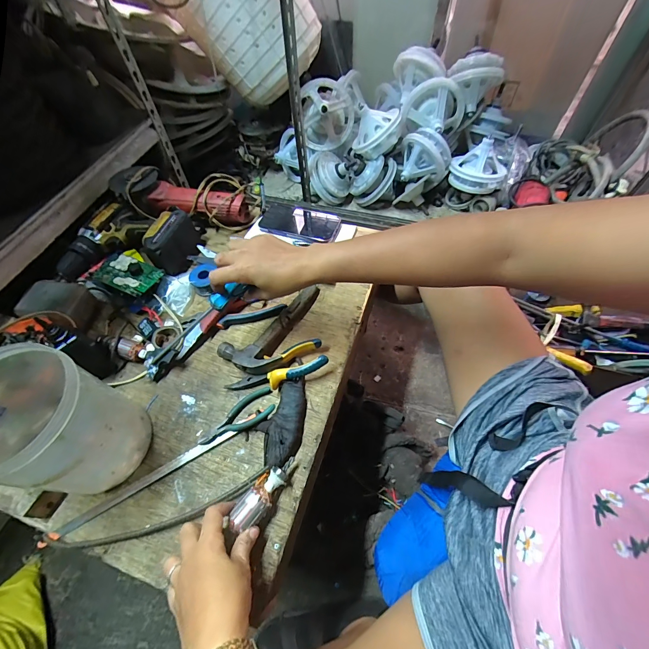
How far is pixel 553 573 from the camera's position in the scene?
25.1 cm

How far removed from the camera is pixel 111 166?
0.708m

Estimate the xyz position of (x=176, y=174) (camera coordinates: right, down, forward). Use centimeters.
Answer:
(-41.7, -42.0, 90.0)

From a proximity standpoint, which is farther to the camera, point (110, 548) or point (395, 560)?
point (395, 560)

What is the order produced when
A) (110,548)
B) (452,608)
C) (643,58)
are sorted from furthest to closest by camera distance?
(643,58) → (110,548) → (452,608)

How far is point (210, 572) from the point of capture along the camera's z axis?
301mm

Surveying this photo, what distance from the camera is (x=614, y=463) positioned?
20.9 centimetres

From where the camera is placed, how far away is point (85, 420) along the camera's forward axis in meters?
0.334

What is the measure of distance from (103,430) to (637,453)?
475mm

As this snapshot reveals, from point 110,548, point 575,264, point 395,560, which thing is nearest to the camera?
point 575,264

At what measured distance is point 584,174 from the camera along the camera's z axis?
873 millimetres

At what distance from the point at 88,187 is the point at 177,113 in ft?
1.176

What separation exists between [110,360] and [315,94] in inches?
31.44

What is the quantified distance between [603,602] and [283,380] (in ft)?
1.258

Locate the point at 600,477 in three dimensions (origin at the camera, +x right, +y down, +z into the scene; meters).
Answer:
(0.181, 0.101, 0.211)

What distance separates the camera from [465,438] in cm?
50.2

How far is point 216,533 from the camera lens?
34.1 cm

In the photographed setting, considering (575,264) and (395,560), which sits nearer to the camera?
(575,264)

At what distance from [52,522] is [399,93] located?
3.777 ft

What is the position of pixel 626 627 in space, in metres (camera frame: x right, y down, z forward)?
(0.150, 0.151, 0.160)

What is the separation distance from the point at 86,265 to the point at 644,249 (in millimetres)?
803

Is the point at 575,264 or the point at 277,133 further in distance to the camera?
the point at 277,133

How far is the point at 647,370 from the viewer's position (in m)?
0.686
